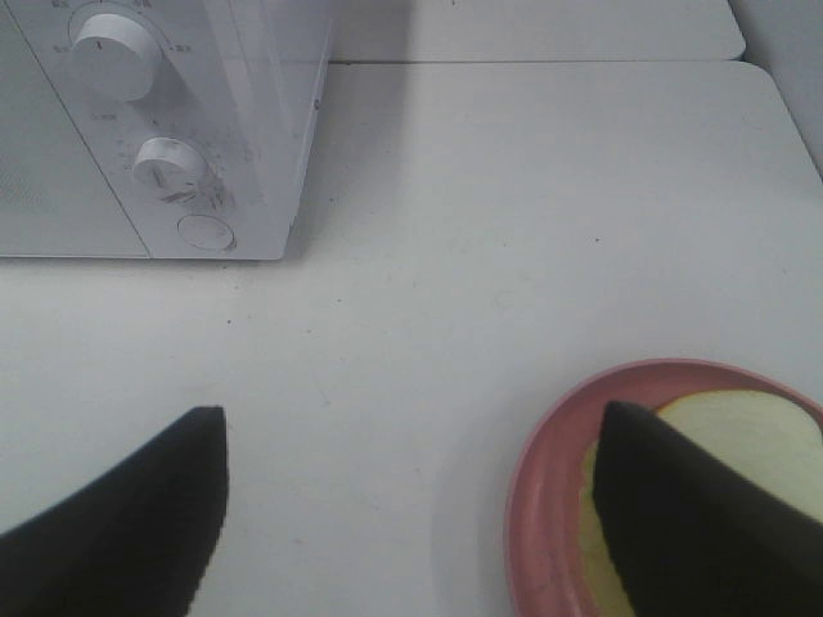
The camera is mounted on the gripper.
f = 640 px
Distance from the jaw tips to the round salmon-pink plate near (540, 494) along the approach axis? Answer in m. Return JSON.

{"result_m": 0.181}

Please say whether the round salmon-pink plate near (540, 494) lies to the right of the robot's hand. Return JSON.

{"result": true}

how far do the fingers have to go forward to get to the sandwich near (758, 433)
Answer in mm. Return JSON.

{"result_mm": 172}

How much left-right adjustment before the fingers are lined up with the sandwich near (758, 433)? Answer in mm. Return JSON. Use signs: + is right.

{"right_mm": 178}

